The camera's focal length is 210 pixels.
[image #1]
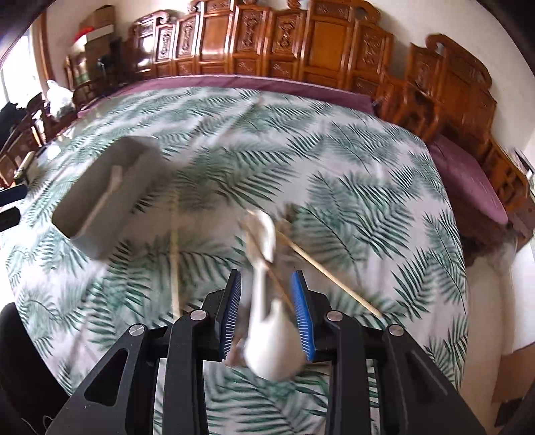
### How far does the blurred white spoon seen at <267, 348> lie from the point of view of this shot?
Maybe 0.156 m.

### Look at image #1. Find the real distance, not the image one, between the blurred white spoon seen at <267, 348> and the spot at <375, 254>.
That's roughly 0.173 m.

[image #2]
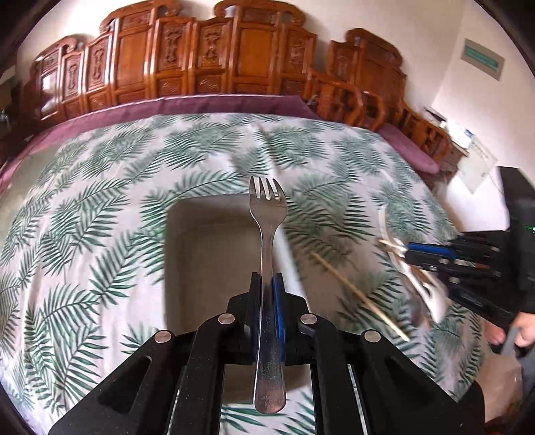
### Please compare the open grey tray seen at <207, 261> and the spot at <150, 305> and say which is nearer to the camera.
The spot at <150, 305> is in front.

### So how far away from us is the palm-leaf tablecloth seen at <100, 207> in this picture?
It's 0.249 m away.

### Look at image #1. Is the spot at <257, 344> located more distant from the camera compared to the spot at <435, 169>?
No.

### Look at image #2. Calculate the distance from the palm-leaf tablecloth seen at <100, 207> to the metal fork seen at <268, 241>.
Estimated: 0.292 m.

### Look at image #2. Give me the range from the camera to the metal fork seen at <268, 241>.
I'd estimate 0.137 m.

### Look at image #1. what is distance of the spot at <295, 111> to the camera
Estimated at 0.447 m.

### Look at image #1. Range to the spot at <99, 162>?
Estimated at 0.263 m.

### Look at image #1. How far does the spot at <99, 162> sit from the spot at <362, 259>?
They're about 0.441 m apart.

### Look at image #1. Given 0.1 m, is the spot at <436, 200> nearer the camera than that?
No.

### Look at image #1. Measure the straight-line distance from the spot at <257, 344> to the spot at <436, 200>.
roughly 0.398 m

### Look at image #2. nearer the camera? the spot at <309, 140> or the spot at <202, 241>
The spot at <202, 241>, by the look of it.

